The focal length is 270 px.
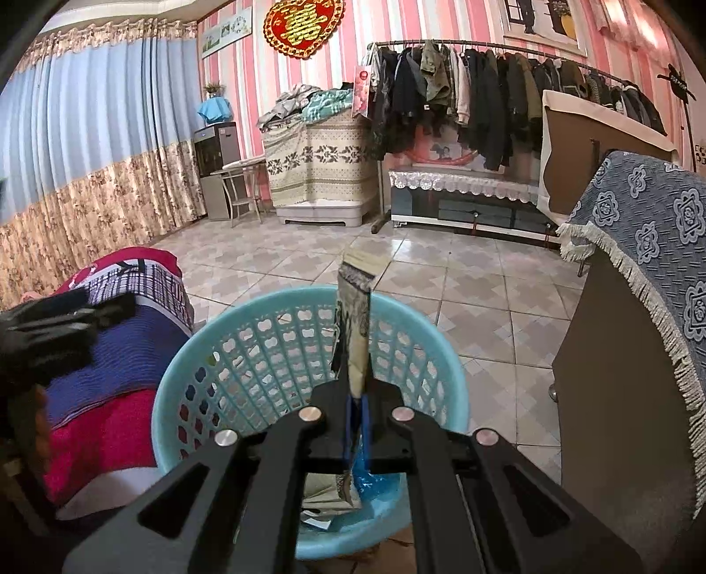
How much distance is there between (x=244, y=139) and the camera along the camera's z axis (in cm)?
233.0

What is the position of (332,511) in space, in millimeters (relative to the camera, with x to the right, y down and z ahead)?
(-26, 264, 243)

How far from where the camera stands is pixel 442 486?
0.159ft

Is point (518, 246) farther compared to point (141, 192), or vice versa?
point (141, 192)

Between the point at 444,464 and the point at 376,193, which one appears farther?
the point at 376,193

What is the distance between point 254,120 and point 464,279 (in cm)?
241.2

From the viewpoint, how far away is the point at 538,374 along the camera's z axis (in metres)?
0.71

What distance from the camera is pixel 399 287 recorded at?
122.4 cm

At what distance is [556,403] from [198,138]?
3306 mm

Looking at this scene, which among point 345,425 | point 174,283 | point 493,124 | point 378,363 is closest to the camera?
point 345,425

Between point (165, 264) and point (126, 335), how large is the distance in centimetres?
28.6

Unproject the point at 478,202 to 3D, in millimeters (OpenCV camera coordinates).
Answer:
(810, -564, 1574)

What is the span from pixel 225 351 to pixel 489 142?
1.62 metres

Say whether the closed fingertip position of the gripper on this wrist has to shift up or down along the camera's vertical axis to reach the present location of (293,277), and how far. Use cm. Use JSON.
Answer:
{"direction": "up", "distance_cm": 9.7}

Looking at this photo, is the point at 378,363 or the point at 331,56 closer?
the point at 378,363

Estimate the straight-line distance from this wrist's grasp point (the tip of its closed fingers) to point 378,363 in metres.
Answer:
0.18

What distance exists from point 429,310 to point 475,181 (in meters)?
1.00

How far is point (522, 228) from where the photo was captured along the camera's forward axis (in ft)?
5.01

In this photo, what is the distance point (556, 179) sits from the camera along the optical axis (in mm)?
1054

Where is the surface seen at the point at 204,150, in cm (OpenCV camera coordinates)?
(-154.8, -143.9, 222.8)

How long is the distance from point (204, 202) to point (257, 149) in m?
0.85

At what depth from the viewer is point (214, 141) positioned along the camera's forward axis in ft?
7.02

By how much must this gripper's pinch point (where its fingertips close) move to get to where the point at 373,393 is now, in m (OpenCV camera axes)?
(0.006, 0.001, -0.035)

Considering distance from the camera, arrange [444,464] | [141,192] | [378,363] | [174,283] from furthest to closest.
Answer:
[141,192]
[174,283]
[378,363]
[444,464]

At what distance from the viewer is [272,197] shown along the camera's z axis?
79.40 inches

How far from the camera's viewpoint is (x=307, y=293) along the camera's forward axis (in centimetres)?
28.9

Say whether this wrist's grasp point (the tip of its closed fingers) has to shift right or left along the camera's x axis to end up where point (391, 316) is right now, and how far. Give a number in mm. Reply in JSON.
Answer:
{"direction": "right", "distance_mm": 35}
